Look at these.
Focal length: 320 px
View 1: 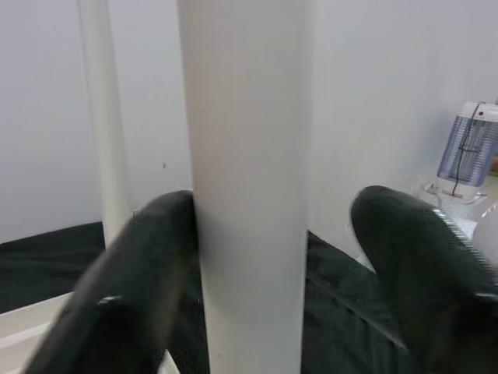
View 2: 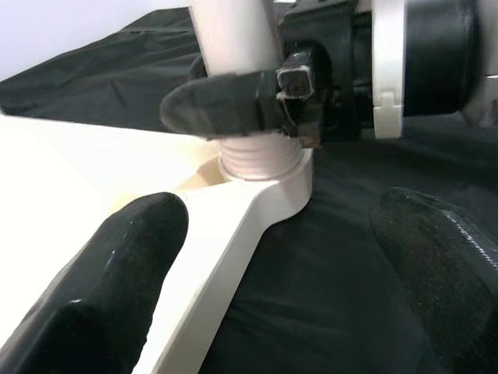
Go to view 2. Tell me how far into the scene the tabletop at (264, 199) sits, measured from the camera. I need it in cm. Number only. 17.6
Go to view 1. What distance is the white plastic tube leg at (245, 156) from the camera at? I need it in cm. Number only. 7.6
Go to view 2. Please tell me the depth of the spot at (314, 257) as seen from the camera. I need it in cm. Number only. 17.4
